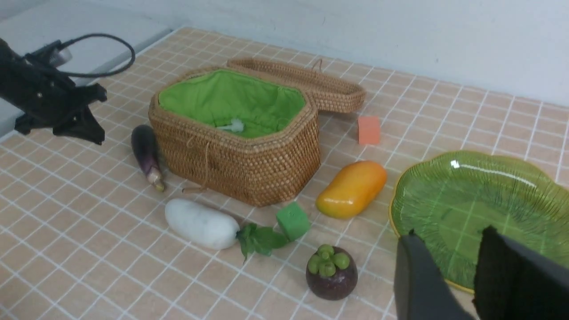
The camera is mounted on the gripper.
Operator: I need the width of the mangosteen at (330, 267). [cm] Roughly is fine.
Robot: 6
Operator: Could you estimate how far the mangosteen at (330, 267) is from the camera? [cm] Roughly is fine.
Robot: 48
